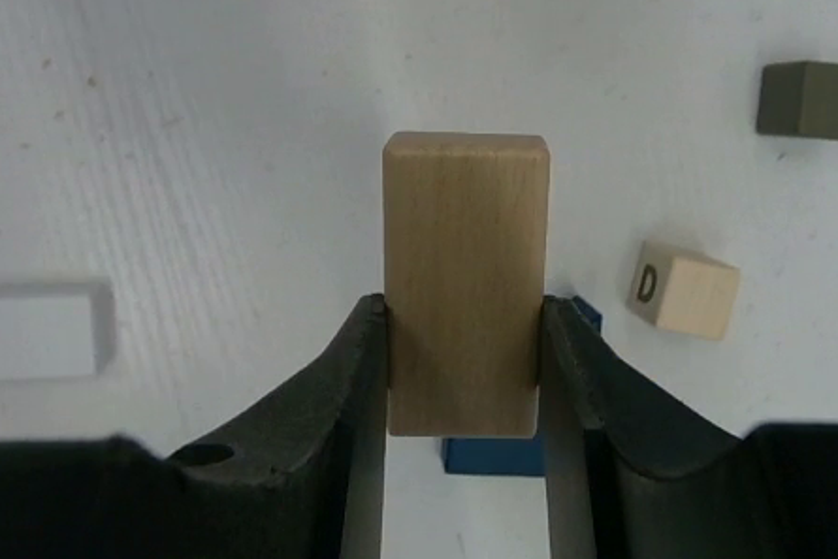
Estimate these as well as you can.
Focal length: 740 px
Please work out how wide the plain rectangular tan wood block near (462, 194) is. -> about 1.1 inches
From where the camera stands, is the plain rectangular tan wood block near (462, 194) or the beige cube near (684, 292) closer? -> the plain rectangular tan wood block
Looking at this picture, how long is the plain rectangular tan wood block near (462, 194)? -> about 2.2 inches
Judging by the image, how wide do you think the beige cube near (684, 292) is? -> about 1.5 inches
